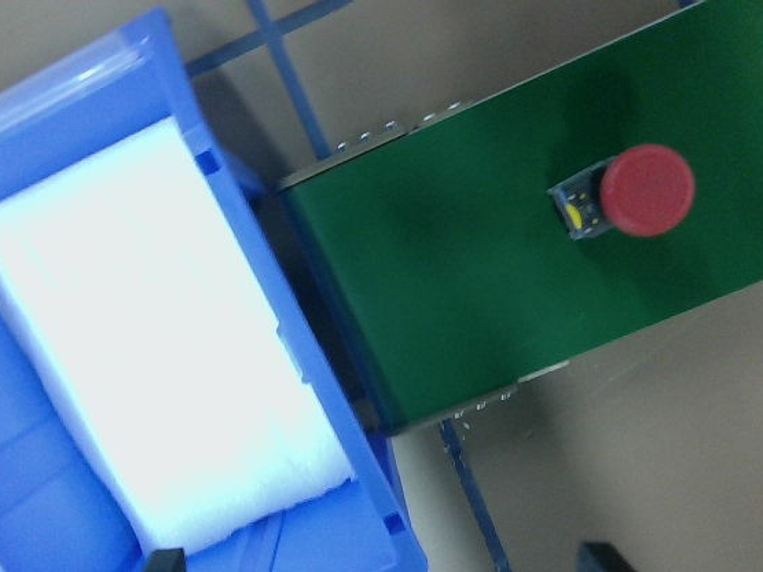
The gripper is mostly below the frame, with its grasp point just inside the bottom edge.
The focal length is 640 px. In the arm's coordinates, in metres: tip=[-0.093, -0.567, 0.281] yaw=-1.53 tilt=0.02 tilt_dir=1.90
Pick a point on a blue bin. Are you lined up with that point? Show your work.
Blue bin: pixel (46, 535)
Where the gripper would land: (360, 420)
Gap right in the picture ≈ -0.175 m
Gap up in the picture ≈ -0.074 m
Picture right, in the arm's axes = (cos(yaw), sin(yaw)) = (cos(-1.53), sin(-1.53)) = (0.041, -0.999)
Picture up, in the arm's axes = (-sin(yaw), cos(yaw)) = (0.999, 0.041)
Move = gap right × picture right + gap up × picture up = -0.175 × (0.041, -0.999) + (-0.074) × (0.999, 0.041) = (-0.081, 0.172) m
New position = tip + move = (-0.093, -0.567) + (-0.081, 0.172) = (-0.174, -0.395) m
Distance to move = √((-0.081)² + 0.172²) = 0.190 m
Lined up (within 0.02 m)? 0.190 ≥ 0.02, so no
